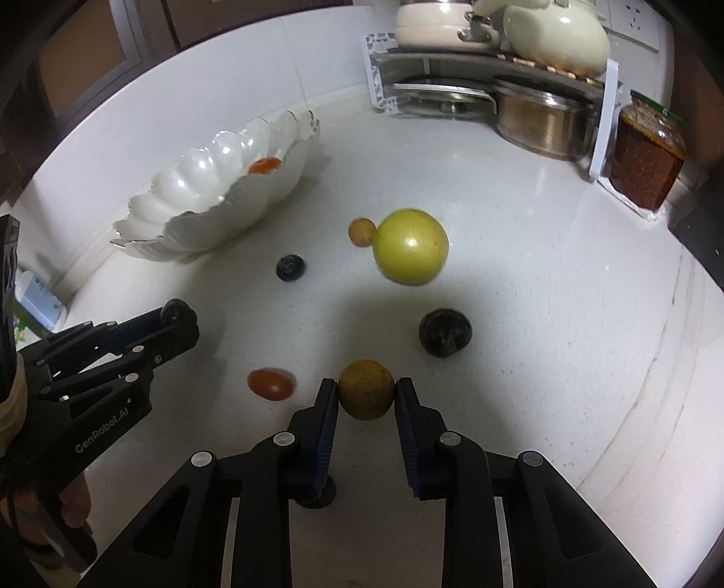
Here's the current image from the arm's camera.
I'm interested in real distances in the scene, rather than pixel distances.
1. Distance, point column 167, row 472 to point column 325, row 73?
Measured in 3D, the distance from point column 167, row 472 to point column 325, row 73 is 60 cm.
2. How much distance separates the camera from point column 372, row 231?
Point column 372, row 231 is at a depth of 21 cm.
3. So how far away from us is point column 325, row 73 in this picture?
The depth of point column 325, row 73 is 37 cm.
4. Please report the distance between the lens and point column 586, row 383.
Along the camera's viewing axis, point column 586, row 383 is 12 cm out.
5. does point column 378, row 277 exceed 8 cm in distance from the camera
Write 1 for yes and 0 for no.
1
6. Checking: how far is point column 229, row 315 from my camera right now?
By my estimate, point column 229, row 315 is 20 cm from the camera.
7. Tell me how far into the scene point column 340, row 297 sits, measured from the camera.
The distance from the camera to point column 340, row 297 is 19 cm.
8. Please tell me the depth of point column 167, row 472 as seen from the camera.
The distance between the lens and point column 167, row 472 is 13 cm.
